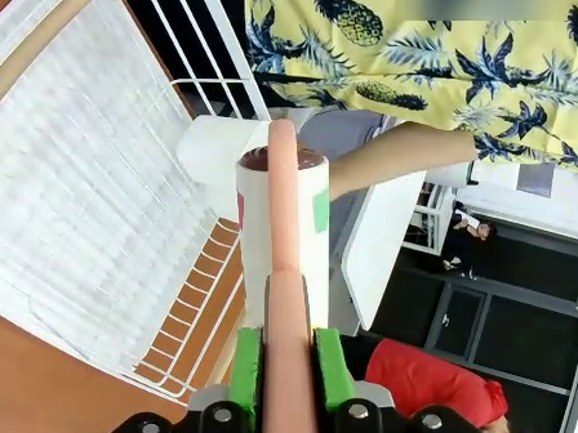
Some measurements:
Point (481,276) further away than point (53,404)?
yes
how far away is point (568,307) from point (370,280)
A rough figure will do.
14 feet
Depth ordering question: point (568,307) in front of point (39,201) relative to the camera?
no
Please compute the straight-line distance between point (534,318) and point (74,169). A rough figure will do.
18 feet
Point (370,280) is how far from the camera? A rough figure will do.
5 feet
